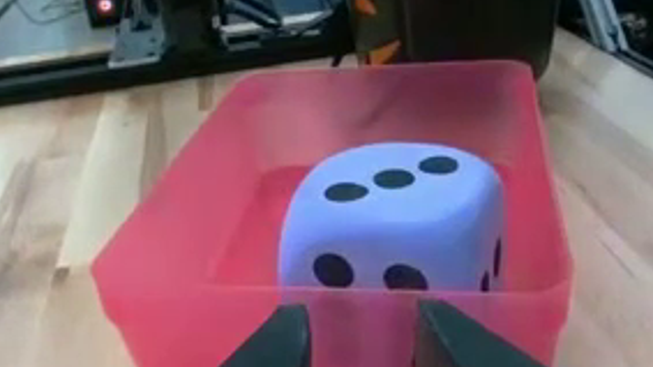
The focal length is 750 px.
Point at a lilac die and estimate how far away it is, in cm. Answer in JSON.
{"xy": [388, 218], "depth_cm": 28.1}
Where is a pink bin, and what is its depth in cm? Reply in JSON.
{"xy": [167, 321], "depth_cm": 29.1}
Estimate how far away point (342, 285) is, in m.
0.291
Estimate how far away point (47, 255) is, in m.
0.453
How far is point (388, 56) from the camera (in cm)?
55.5
